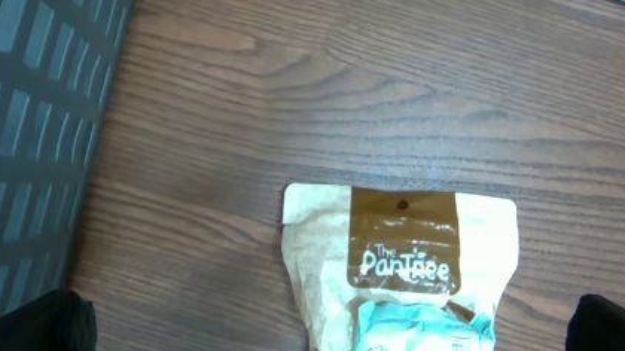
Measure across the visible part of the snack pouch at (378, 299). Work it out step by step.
True span: about 12.9 cm
Opposite edges: (295, 299), (499, 299)
Apparent span = 499 - 295 = 204 px
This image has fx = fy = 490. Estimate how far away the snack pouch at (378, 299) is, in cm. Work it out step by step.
Distance = focal length * true span / apparent span = 490 * 12.9 / 204 = 31.0 cm
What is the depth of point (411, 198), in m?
0.32
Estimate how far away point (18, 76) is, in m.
0.18
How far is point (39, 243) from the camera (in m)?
0.24
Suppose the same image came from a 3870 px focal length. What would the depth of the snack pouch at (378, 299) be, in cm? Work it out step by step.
Distance = focal length * true span / apparent span = 3870 * 12.9 / 204 = 244.7 cm
